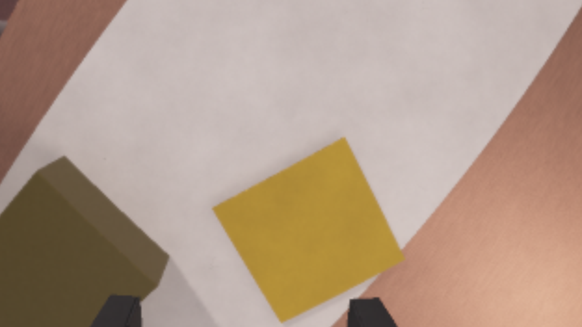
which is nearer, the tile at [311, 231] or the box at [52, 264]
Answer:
Pretty sure it's the box.
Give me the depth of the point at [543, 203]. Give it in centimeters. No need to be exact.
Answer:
That's 39 cm.
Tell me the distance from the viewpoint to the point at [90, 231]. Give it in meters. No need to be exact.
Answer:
Depth: 0.30 m.
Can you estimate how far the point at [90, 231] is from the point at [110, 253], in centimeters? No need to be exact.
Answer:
approx 2 cm
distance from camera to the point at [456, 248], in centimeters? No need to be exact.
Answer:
It's about 39 cm away.
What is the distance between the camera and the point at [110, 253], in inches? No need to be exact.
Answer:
I'd estimate 12 in.
